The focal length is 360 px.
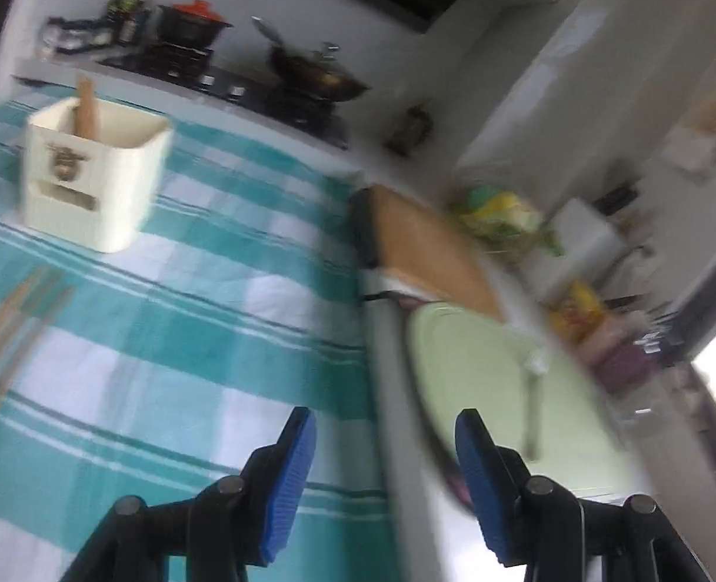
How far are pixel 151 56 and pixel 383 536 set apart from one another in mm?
1180

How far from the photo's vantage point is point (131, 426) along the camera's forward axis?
22.4 cm

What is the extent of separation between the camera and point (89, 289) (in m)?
0.287

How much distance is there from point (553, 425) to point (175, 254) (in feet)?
1.624

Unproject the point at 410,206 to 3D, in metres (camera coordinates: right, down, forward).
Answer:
(0.101, -0.166, 0.690)

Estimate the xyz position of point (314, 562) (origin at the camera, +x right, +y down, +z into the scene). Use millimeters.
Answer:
(-36, 199, 211)

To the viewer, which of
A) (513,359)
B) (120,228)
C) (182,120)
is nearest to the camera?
(120,228)

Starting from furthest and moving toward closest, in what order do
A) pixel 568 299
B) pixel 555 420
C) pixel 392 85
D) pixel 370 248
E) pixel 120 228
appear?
1. pixel 392 85
2. pixel 568 299
3. pixel 370 248
4. pixel 555 420
5. pixel 120 228

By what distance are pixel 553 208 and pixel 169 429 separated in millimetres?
881

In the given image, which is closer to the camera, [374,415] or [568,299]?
[374,415]

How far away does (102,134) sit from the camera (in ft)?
1.115

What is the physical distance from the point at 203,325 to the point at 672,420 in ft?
2.621

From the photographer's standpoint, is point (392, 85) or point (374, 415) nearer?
point (374, 415)

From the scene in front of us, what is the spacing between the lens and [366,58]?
110.5cm

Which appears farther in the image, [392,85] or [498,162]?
[392,85]

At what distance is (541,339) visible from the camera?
60.5cm

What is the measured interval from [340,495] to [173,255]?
1.029 ft

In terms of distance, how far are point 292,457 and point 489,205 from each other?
0.786 m

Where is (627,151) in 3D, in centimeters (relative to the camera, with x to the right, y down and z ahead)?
(67.1, -37.5, 68.1)

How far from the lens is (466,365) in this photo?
0.372m

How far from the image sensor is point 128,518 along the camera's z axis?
58mm

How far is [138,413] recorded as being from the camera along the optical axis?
235mm

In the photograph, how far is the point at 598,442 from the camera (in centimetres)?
39.9
